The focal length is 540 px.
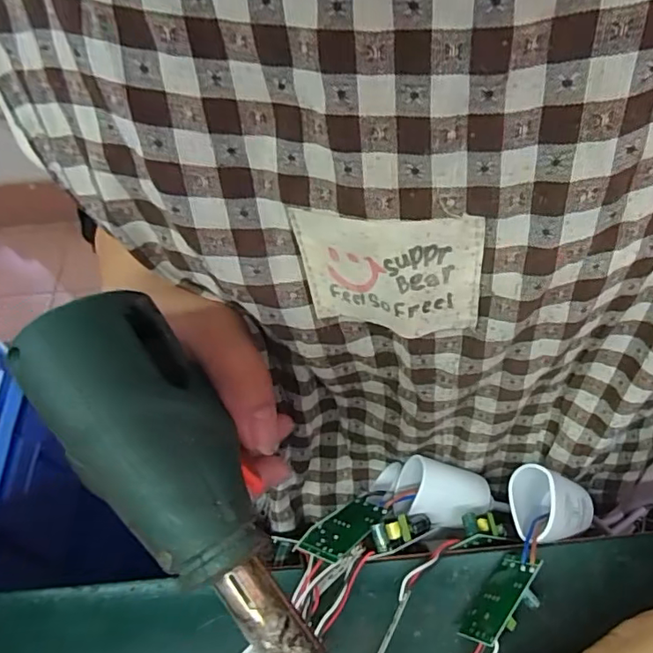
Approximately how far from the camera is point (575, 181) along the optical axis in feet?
0.453

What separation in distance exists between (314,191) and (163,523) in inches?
3.99

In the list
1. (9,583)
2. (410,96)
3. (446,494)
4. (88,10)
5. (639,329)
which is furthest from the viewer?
(9,583)

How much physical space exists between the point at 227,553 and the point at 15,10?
0.164m

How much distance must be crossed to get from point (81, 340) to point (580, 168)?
0.138m

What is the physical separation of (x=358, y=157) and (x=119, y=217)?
0.088 m

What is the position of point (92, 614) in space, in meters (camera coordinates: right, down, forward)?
(-0.092, 0.118, 0.221)

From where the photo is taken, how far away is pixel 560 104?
0.133 m

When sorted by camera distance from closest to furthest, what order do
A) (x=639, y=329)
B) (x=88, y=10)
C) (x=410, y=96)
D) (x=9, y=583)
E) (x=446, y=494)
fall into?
(x=410, y=96) < (x=88, y=10) < (x=639, y=329) < (x=446, y=494) < (x=9, y=583)

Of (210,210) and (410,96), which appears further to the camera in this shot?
(210,210)

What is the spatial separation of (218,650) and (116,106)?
186mm

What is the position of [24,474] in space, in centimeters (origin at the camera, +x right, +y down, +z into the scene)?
(-33.9, 18.0, 67.6)

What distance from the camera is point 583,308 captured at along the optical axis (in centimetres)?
16.8

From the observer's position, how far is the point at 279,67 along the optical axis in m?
0.155

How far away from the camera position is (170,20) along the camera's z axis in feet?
0.525

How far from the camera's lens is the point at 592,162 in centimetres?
13.5

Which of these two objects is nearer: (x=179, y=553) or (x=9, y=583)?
(x=179, y=553)

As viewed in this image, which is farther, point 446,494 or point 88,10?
point 446,494

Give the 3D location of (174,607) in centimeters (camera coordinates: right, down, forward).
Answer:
(-5.9, 11.4, 21.4)

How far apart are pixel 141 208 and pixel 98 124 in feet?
0.082

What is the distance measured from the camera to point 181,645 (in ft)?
0.675

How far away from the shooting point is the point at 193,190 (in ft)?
0.580

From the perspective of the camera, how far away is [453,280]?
16.5 cm
